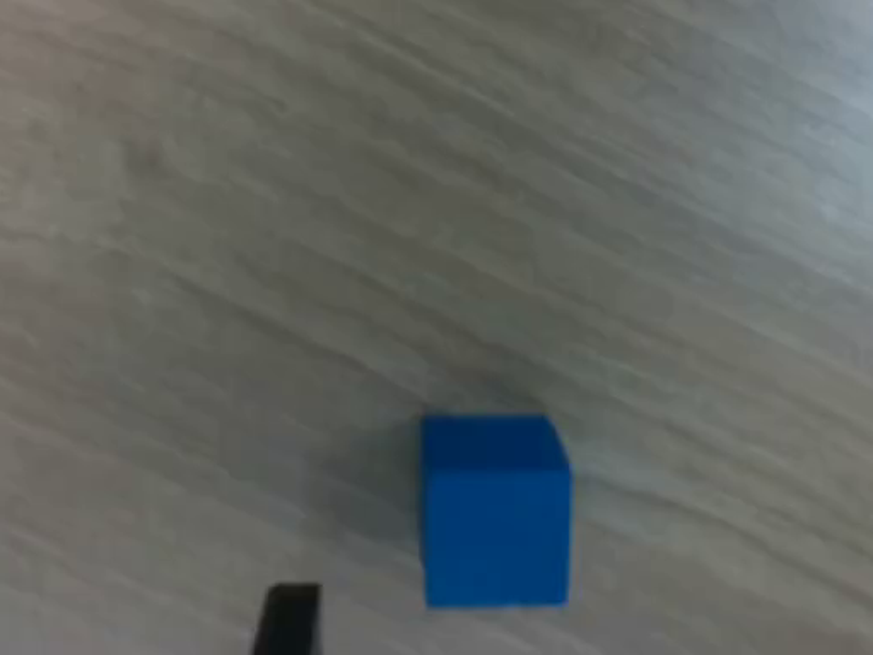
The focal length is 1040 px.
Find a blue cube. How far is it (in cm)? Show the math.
Position in the image: (494, 471)
Edge pixels: (497, 416), (497, 606)
Span in the image = 606 - 416 = 190 px
True span ~ 3.5 cm
Distance = focal length * true span / span in the image = 1040 * 3.5 / 190 = 19.2 cm
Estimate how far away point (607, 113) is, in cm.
19.4
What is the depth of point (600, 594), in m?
0.21
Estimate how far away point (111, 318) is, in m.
0.20
